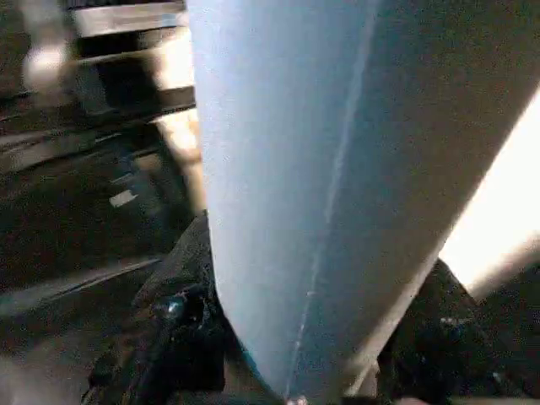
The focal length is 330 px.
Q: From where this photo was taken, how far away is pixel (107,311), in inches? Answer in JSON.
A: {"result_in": 7.5}
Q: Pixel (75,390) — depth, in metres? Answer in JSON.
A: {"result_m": 0.157}
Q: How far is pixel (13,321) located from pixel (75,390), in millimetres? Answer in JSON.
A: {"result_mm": 61}
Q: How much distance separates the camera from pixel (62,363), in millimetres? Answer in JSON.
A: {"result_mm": 167}
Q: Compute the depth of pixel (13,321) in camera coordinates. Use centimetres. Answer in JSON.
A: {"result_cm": 18.4}
